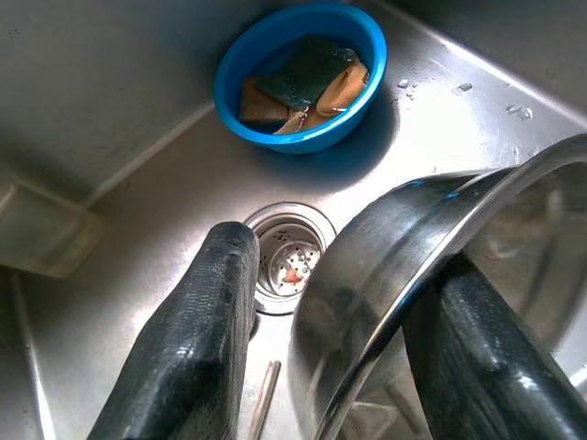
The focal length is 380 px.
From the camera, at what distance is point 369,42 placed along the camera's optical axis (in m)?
0.306

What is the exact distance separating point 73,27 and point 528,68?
1.200 ft

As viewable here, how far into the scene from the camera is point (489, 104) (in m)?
0.307

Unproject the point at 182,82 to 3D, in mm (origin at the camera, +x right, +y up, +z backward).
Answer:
(-117, 139, -376)

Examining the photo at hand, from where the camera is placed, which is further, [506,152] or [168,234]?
[168,234]

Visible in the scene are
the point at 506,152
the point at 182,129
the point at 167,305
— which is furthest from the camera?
the point at 182,129

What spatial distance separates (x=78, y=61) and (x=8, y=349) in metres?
0.268

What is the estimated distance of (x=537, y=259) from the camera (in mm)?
153

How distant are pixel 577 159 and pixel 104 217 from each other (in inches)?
15.68

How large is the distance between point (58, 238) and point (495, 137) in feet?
1.350

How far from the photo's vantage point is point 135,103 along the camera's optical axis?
362 mm

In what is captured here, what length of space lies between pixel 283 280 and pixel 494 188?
0.253m

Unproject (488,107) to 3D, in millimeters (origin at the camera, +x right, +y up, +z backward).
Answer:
(163, 93, -306)

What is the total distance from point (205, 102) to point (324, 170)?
16.6 cm

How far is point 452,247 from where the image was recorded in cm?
7.2

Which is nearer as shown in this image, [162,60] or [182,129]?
[162,60]

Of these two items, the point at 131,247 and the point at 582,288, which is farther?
the point at 131,247

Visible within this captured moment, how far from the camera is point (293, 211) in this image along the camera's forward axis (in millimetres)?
310

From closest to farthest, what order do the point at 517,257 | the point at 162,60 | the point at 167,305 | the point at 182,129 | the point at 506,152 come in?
1. the point at 167,305
2. the point at 517,257
3. the point at 506,152
4. the point at 162,60
5. the point at 182,129

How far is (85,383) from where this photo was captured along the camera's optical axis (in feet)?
1.043

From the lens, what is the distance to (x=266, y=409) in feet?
0.891

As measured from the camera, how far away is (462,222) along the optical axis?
7.2 cm

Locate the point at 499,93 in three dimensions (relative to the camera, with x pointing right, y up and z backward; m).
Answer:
(0.172, 0.105, -0.307)
